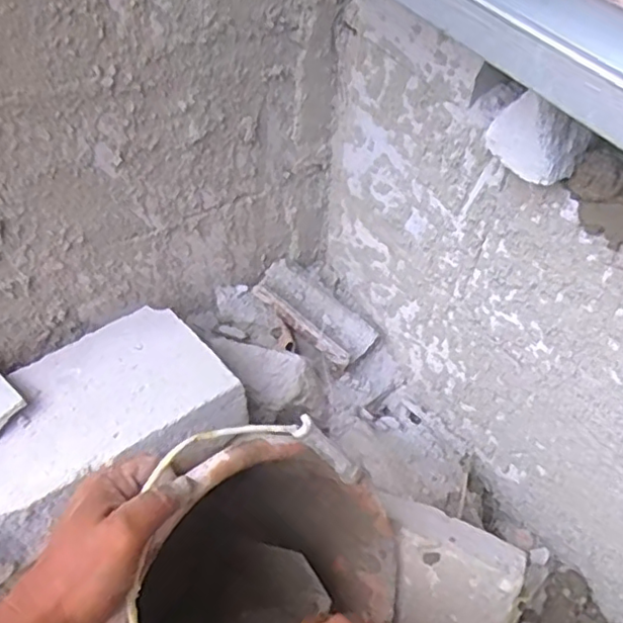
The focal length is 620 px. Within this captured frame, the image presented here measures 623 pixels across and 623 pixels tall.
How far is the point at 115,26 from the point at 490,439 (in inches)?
22.44

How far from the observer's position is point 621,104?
1.117 ft

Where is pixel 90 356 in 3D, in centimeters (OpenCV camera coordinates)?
(-24.8, 5.1, 69.8)

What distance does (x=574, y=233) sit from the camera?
1.638 ft

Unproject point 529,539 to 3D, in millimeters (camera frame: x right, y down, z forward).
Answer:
(244, 256, 696)

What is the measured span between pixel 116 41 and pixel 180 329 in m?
0.30

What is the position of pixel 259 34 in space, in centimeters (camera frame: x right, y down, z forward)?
(-5.2, -27.7, 62.2)

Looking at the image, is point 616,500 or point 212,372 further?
point 212,372

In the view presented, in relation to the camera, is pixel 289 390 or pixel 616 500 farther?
pixel 289 390

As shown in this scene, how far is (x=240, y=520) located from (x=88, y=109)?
1.358 ft

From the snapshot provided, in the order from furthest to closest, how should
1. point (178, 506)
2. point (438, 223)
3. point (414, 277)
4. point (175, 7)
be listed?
point (414, 277), point (438, 223), point (175, 7), point (178, 506)

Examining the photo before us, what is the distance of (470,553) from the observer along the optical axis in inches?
22.02

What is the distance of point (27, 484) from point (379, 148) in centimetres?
49.2

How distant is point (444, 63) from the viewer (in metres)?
0.55

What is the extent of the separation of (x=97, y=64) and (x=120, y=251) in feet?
0.71

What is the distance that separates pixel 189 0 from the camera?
56.3 centimetres

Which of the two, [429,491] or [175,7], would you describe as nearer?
[175,7]

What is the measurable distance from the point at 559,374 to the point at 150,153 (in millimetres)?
461

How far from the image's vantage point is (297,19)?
24.82 inches

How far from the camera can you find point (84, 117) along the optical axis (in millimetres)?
581

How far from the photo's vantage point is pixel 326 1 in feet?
2.05

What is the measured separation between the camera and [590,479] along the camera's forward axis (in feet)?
1.94

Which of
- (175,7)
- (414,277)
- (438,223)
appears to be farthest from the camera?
(414,277)
